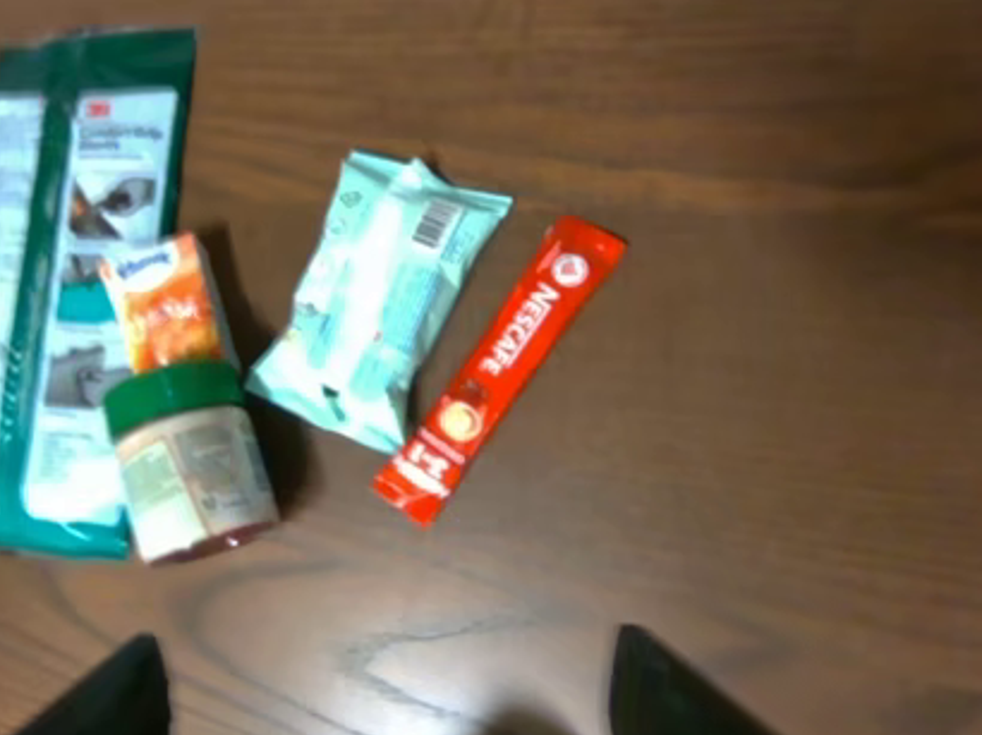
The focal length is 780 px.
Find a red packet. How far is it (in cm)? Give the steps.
Position in the image: (583, 250)
Edge pixels: (398, 506), (596, 227)
Span in the image = √((596 - 398)² + (506 - 227)²) = 342 px
Actual span ≈ 15.7 cm
Depth = focal length × actual span / span in the image = 780 × 15.7 / 342 = 35.8 cm
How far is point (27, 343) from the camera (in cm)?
43.6
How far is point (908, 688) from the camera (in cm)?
30.1
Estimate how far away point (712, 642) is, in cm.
32.5
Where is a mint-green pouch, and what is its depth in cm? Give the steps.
Position in the image: (408, 223)
Edge pixels: (321, 425), (432, 173)
Span in the image = √((432 - 321)² + (425 - 173)²) = 275 px
Actual span ≈ 13.1 cm
Depth = focal length × actual span / span in the image = 780 × 13.1 / 275 = 37.2 cm
